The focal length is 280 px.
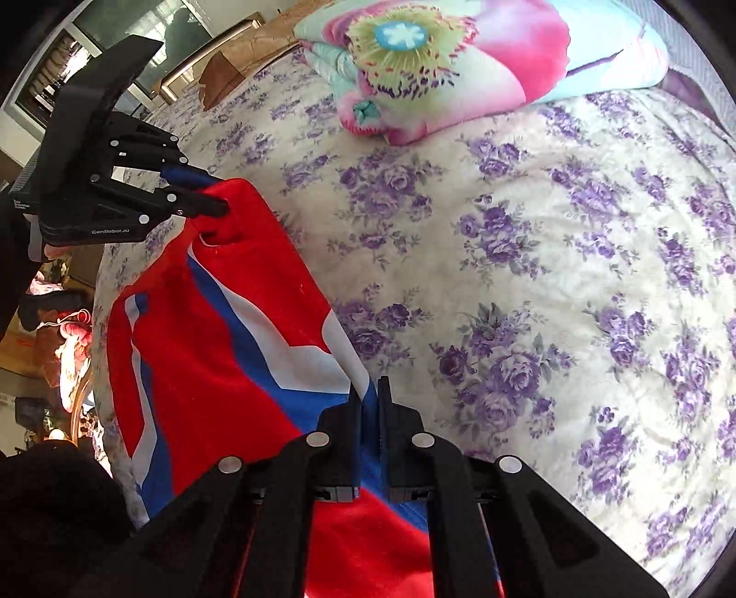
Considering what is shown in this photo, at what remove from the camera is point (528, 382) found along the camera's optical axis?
0.136 metres

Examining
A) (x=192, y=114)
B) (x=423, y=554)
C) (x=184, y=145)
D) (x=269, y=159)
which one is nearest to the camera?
(x=423, y=554)

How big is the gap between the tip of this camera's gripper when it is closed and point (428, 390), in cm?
4.1

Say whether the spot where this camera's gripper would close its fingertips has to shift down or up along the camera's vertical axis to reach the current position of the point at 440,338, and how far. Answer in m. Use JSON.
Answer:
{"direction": "up", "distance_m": 0.022}

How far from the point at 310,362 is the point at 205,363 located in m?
0.098

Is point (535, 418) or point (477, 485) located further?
point (535, 418)

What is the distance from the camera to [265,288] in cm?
16.2

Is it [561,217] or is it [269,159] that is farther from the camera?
[269,159]

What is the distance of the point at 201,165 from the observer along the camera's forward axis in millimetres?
310

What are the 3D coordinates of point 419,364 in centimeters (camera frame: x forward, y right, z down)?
(15.9, 2.9, 2.9)

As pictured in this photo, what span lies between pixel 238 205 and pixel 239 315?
74 mm

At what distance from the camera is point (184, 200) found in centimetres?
15.0

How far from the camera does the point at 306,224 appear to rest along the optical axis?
0.202m

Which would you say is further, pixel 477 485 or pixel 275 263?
pixel 275 263

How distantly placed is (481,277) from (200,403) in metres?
0.212

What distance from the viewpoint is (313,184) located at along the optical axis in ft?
0.692

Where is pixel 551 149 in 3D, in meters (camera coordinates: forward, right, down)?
(0.168, 0.149, -0.135)

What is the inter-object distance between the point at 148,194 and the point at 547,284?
254 millimetres

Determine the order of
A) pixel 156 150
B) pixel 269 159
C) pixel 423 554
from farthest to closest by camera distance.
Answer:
pixel 269 159, pixel 156 150, pixel 423 554

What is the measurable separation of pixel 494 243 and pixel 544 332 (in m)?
0.064

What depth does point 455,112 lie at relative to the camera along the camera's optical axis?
0.163 m

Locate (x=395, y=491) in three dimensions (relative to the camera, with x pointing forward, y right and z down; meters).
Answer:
(0.062, 0.007, 0.045)

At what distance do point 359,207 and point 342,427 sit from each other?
15.9 centimetres

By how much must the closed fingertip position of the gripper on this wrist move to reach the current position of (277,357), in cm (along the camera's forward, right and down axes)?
(3.1, -5.6, -1.1)

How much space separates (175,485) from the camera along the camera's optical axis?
157 mm

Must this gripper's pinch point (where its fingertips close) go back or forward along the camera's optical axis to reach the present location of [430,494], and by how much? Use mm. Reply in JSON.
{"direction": "back", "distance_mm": 70}

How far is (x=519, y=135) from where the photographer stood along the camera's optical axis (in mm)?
176
